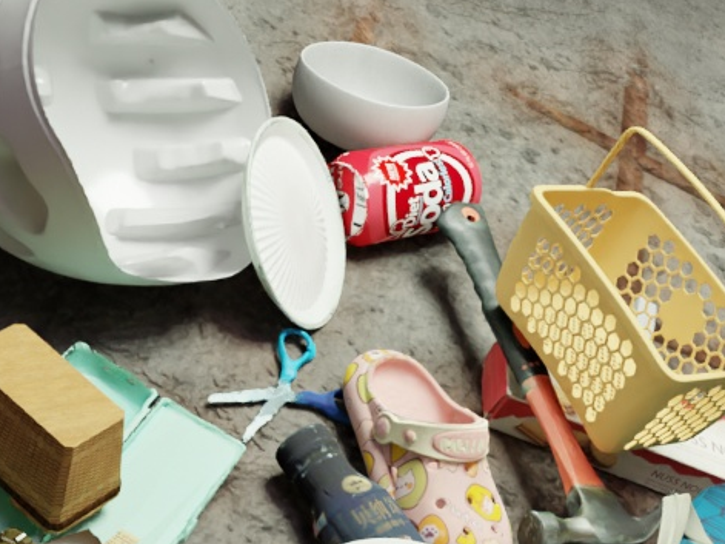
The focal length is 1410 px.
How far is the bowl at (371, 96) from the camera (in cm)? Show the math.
Edge pixels: (292, 96), (450, 96)
Real size: about 13.6 cm
Apparent size = 450 - 292 = 158 px
Distance from the camera = focal length * real size / apparent size = 1410 * 13.6 / 158 = 121.4 cm
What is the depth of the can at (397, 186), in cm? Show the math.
Edge pixels: (339, 205), (481, 175)
Real size: about 11.8 cm
Apparent size = sqrt((481 - 339)^2 + (205 - 175)^2) = 145 px
Distance from the camera = focal length * real size / apparent size = 1410 * 11.8 / 145 = 114.7 cm
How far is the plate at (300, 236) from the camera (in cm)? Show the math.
Edge pixels: (273, 116), (313, 330)
Real size: about 16.0 cm
Apparent size = sqrt((313 - 273)^2 + (330 - 116)^2) = 218 px
Distance from the camera = focal length * real size / apparent size = 1410 * 16.0 / 218 = 103.5 cm
